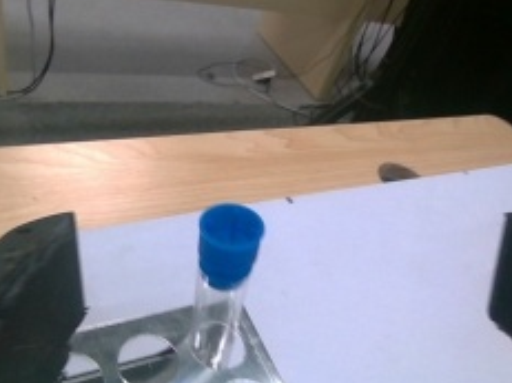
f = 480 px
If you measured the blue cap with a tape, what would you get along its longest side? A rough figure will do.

2 cm

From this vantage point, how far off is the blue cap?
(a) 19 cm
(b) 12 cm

(b) 12 cm

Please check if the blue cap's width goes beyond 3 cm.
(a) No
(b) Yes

(a) No

